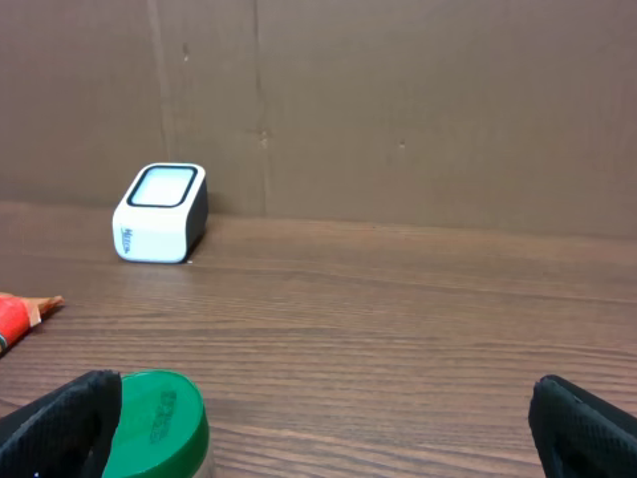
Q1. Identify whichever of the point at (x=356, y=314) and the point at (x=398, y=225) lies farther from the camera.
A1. The point at (x=398, y=225).

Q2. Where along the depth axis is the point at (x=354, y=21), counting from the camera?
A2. 521 mm.

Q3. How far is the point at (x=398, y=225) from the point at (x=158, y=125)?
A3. 373 mm.

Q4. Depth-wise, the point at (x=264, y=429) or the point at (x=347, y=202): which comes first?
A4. The point at (x=264, y=429).

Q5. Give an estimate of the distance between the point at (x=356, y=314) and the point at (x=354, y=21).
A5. 352 mm.

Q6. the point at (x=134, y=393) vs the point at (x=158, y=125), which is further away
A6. The point at (x=158, y=125).

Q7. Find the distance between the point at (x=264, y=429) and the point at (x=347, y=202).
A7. 379 mm.

